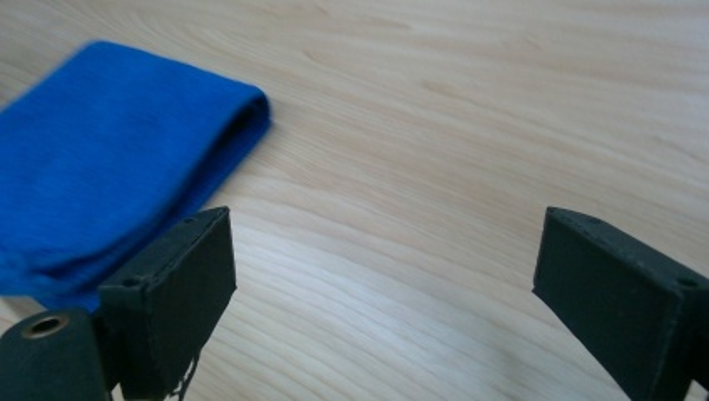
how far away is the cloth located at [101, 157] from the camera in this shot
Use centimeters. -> 19.4 centimeters
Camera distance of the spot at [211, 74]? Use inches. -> 7.9 inches
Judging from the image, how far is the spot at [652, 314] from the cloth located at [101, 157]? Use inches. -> 9.2 inches
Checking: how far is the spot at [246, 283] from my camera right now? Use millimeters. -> 157 millimeters
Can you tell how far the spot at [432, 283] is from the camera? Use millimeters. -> 144 millimeters
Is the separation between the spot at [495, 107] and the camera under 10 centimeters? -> no
